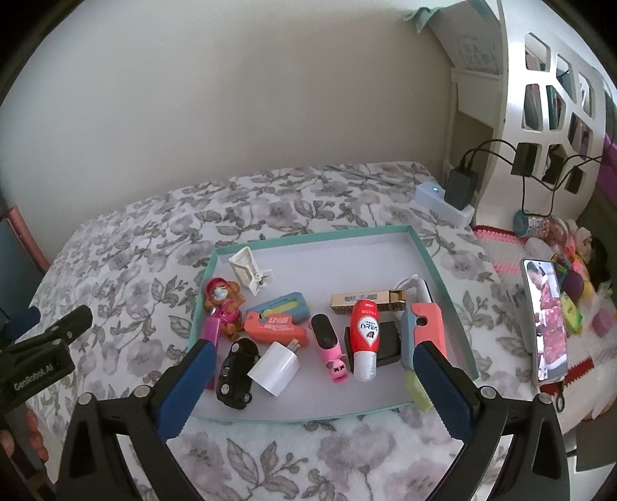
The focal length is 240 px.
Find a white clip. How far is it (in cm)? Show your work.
Position in the image: (249, 275)
Edge pixels: (234, 254), (264, 286)
Span in the image = sqrt((264 - 234)^2 + (286 - 254)^2) = 44 px
Actual span ≈ 5.5 cm
Depth = focal length * actual span / span in the image = 240 * 5.5 / 44 = 30.0 cm
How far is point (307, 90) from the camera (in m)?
0.43
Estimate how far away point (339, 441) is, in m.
0.18
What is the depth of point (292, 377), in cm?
21.2
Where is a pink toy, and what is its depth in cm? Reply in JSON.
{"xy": [326, 338], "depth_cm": 19.5}
